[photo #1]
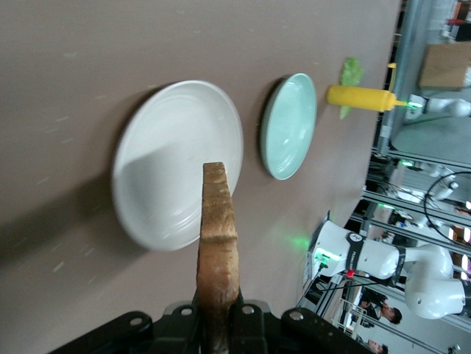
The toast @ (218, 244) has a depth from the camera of 4.8 in.
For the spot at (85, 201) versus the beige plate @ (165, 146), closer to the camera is the spot at (85, 201).
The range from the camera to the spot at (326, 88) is 27.0 in.
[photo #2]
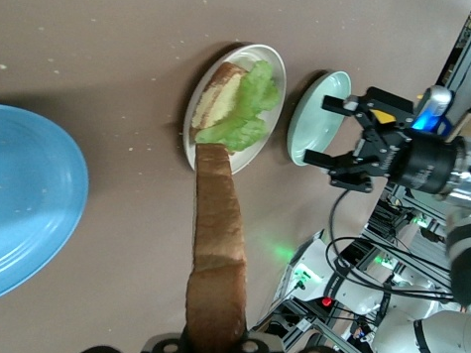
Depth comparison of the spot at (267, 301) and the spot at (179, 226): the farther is the spot at (267, 301).
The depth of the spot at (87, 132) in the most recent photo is 14.9 in.
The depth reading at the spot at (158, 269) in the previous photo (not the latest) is 14.3 in.
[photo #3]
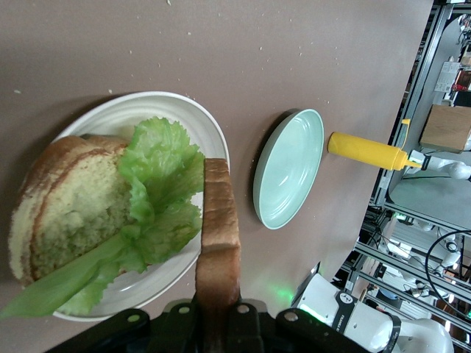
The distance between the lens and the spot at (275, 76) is 14.3 in.
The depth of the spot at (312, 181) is 20.7 in.
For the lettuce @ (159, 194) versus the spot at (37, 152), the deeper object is the lettuce @ (159, 194).
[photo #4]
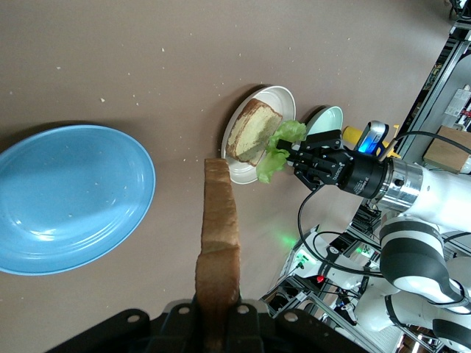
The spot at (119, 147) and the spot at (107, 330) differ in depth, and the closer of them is the spot at (107, 330).
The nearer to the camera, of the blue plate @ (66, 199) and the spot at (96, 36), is the spot at (96, 36).
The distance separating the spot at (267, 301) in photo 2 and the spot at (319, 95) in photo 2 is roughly 26.4 in.
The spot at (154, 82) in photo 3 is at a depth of 9.0 in.
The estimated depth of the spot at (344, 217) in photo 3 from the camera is 40.3 in.
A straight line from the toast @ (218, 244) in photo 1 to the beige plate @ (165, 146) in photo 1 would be 8.1 in long.
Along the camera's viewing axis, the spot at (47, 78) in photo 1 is 8.3 in out.
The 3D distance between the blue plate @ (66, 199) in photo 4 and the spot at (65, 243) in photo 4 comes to 2.5 in.
